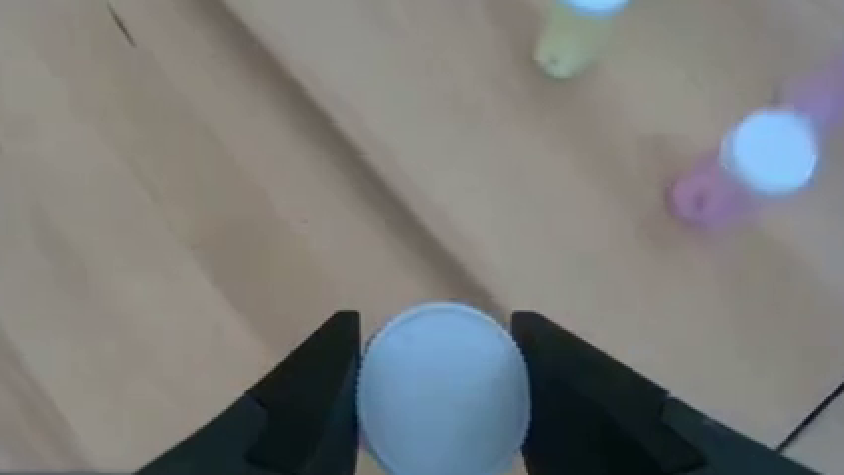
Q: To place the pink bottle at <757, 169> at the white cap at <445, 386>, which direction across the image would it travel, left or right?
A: left
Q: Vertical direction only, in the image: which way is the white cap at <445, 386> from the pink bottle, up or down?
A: down
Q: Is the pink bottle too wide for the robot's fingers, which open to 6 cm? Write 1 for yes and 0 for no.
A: 0
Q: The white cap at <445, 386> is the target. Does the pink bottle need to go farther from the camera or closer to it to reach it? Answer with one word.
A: closer
